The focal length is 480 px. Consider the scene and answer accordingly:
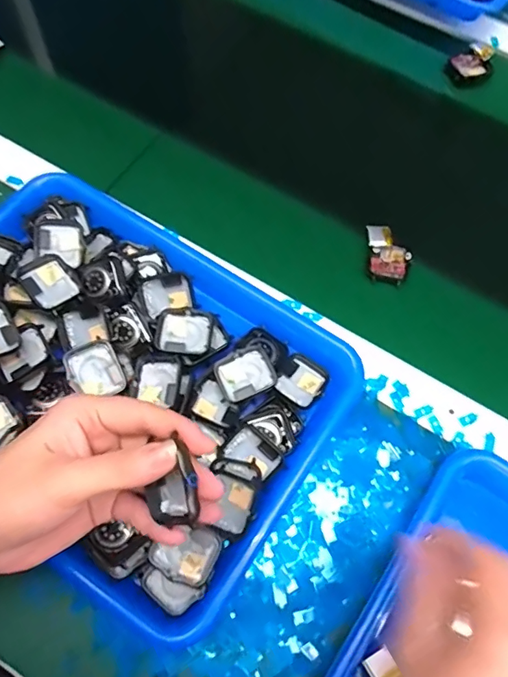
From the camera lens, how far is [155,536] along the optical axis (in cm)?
25.4

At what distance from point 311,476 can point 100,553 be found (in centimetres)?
15.9

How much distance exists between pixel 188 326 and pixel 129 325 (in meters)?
0.05

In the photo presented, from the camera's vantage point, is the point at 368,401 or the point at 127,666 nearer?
the point at 127,666

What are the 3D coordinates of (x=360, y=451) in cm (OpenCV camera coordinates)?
(8.2, 8.8, 36.7)

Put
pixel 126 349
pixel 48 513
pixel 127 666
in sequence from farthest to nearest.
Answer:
pixel 126 349, pixel 127 666, pixel 48 513

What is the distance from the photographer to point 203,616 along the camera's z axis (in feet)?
0.97

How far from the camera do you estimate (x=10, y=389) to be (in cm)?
34.4

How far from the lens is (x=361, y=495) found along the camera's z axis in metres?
0.35

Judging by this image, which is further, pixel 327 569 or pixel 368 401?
pixel 368 401

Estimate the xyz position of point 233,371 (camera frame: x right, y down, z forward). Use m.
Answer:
(-0.016, 0.026, 0.369)

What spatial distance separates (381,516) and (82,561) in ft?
0.71

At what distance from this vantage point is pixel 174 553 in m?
0.31

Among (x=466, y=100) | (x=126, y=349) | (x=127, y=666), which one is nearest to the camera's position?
(x=127, y=666)

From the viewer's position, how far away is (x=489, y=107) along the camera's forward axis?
0.54m

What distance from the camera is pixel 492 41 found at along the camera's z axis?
22.15 inches

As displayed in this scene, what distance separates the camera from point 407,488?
357 millimetres

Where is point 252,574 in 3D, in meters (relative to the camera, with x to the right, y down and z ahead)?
(-0.001, 0.165, 0.323)

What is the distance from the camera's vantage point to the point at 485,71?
0.53 m

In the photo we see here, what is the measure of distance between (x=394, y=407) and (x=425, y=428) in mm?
29

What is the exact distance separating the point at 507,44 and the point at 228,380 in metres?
0.51

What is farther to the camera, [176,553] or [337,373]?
[337,373]

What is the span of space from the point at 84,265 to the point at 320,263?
0.26 meters
